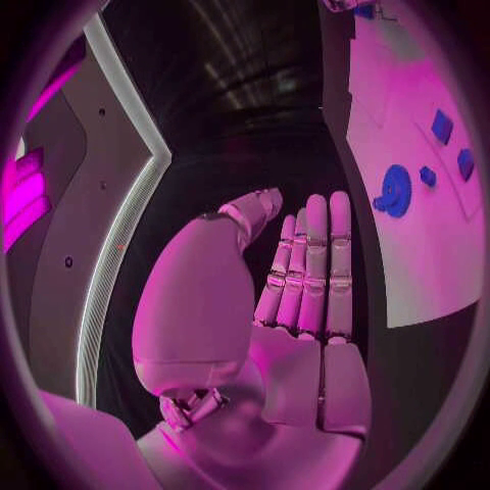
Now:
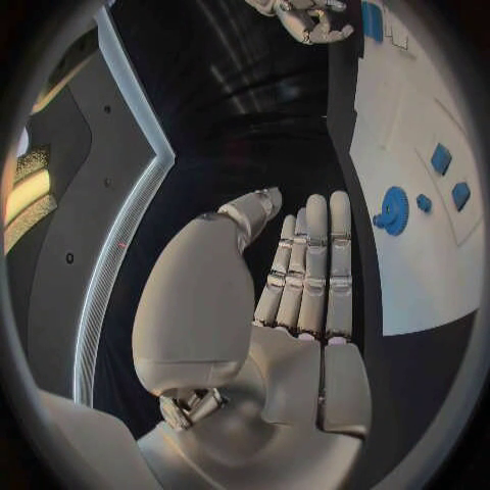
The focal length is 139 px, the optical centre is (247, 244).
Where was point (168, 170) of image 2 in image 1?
[165, 170]
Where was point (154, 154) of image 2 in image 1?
[150, 154]
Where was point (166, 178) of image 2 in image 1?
[164, 177]
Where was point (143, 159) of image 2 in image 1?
[139, 160]
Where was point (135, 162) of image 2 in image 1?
[132, 164]
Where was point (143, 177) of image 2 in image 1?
[140, 177]
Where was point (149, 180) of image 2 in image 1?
[146, 180]
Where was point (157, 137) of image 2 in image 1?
[154, 137]
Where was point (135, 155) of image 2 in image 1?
[131, 156]
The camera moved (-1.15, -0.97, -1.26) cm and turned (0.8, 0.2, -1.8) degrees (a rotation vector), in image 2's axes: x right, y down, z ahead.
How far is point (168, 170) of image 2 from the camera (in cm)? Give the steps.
Same point in image 1: (165, 170)
Lens distortion: too large to triangulate
Depth by eye ≈ 130.3 cm
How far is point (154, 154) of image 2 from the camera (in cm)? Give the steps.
Same point in image 1: (150, 154)
Lens distortion: too large to triangulate
Depth by eye ≈ 118.8 cm
